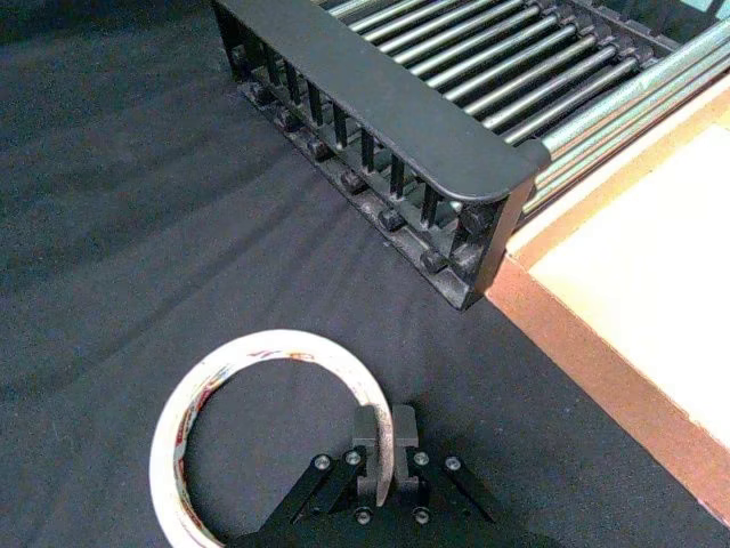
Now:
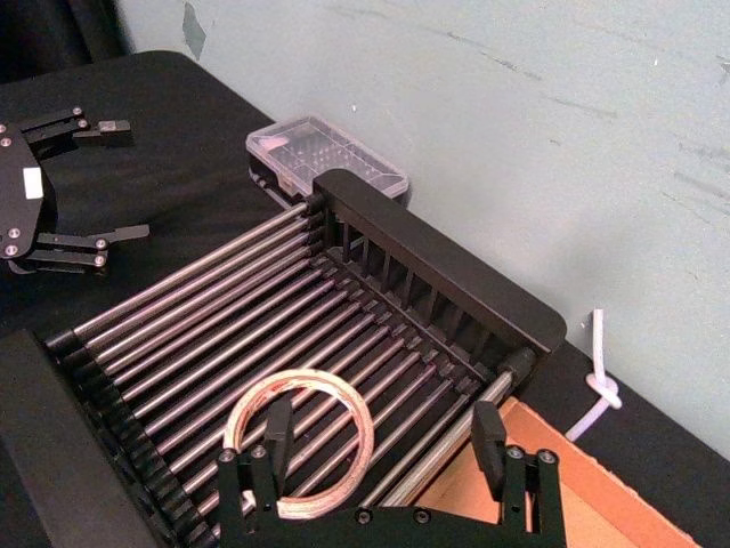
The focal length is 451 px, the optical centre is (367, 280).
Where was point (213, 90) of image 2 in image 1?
out of view
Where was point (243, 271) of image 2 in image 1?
out of view
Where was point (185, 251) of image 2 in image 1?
out of view
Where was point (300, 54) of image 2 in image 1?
out of view
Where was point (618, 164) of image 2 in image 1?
out of view
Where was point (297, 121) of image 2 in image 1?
out of view
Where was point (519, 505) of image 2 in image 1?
on the gripper
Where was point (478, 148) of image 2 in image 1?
out of view
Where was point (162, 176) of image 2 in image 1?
out of view
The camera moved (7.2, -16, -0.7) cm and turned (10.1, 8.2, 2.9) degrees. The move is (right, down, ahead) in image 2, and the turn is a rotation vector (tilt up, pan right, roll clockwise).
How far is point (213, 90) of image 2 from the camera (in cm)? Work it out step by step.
In image 1: out of view, so can't triangulate
Depth ≈ 62.1 cm
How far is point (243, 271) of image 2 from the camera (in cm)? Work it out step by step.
In image 1: out of view, so can't triangulate
Depth ≈ 34.4 cm
